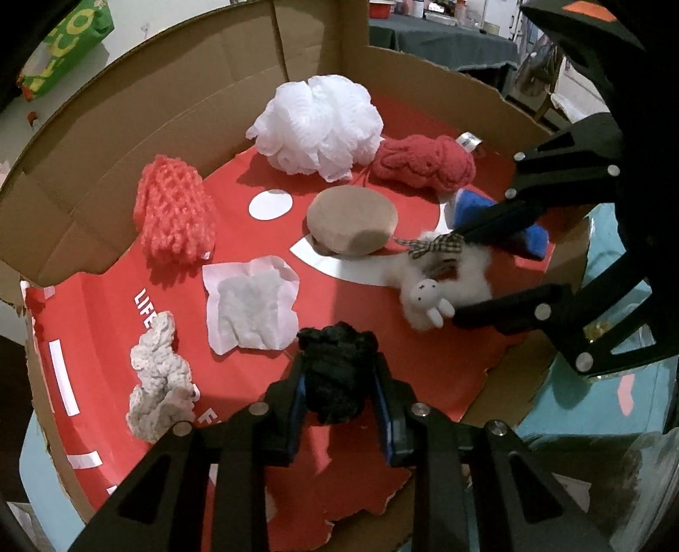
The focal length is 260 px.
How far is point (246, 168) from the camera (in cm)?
19.0
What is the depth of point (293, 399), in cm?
8.4
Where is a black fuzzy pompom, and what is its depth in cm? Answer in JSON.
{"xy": [338, 373], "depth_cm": 9.6}
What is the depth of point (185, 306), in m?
0.145
